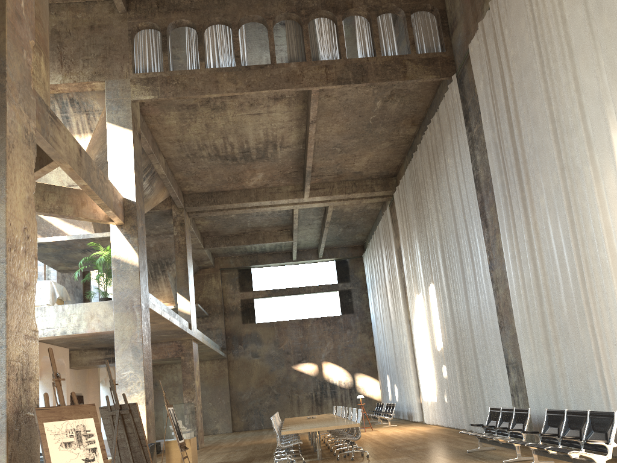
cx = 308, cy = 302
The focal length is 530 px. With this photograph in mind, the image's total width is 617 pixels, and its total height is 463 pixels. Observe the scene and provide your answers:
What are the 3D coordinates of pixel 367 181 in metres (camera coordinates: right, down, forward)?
(2.28, -4.66, 20.32)

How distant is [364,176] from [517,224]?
1058cm

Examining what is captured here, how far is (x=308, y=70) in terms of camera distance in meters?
13.0

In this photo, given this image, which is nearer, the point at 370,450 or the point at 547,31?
the point at 547,31

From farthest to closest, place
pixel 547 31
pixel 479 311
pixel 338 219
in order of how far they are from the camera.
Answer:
pixel 338 219
pixel 479 311
pixel 547 31

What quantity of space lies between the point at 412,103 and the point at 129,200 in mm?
8440

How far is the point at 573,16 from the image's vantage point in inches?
307

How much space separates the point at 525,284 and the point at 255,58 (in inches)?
546

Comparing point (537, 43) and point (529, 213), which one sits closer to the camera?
point (537, 43)

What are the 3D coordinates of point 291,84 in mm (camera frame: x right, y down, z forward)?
(-419, -5325, 12916)

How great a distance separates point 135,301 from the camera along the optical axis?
1184cm

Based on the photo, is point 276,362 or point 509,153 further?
point 276,362

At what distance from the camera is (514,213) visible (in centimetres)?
1027

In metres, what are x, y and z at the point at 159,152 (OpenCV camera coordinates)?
(-4.58, -4.64, 16.27)

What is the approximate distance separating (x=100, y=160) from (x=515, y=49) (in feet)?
35.1

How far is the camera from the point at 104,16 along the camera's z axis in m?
13.1

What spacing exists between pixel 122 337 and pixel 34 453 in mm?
6729

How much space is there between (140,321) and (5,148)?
691cm

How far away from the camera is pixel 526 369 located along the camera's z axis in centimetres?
1047

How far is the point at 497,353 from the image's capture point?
38.7ft

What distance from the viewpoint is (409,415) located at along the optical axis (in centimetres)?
2089

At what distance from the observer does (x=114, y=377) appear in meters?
22.7

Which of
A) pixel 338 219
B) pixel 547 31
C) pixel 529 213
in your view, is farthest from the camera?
pixel 338 219
